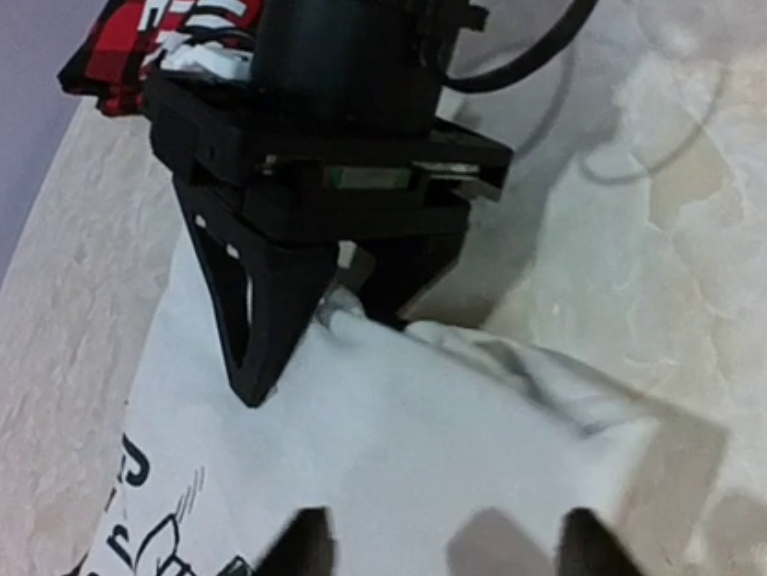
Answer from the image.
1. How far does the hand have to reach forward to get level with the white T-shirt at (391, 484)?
~1.9 inches
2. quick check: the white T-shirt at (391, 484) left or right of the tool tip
left
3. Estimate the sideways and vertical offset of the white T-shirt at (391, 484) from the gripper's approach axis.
left by 0.6 inches; down by 1.6 inches
